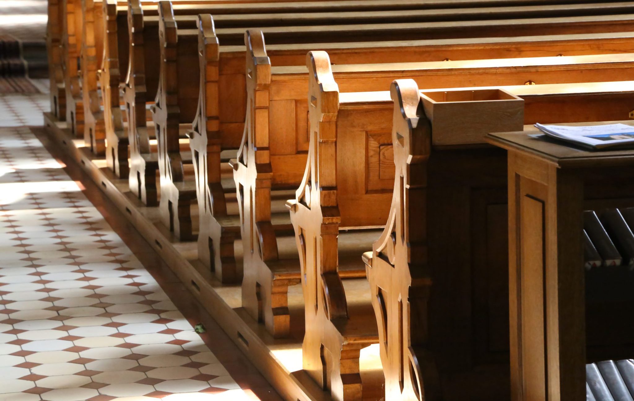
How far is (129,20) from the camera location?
10758mm

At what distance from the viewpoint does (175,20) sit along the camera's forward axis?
10758mm

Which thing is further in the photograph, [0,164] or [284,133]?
[0,164]

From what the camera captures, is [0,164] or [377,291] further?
[0,164]

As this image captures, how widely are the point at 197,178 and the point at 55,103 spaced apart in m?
9.29

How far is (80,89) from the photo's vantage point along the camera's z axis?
1622cm

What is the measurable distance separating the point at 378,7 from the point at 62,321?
435 cm

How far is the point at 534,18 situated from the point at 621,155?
7696 millimetres

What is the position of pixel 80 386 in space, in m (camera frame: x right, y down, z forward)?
(-0.92, 0.73, 6.95)

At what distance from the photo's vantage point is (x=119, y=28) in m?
12.7

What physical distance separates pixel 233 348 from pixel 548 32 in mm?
3441

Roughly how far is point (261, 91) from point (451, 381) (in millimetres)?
2242

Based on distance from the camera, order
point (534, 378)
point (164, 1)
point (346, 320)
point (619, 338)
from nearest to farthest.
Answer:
point (534, 378) < point (619, 338) < point (346, 320) < point (164, 1)

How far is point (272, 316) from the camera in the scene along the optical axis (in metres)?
7.09

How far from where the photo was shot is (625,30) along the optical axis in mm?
10258

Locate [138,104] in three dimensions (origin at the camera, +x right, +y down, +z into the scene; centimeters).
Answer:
(-113, -61, 1130)

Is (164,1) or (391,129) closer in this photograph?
(391,129)

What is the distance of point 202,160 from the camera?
8.80 metres

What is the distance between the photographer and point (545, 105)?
5945mm

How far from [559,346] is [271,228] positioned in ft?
11.6

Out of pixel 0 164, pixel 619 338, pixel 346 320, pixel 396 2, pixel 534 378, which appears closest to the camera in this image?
pixel 534 378

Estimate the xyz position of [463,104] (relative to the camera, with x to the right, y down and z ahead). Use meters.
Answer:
(0.37, -0.24, 4.53)

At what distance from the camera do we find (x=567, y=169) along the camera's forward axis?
3691mm
